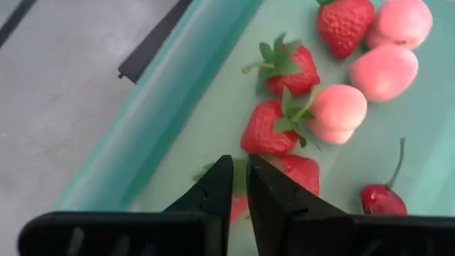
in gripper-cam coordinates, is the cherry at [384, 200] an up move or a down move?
Down
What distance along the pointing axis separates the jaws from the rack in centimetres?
No rack visible
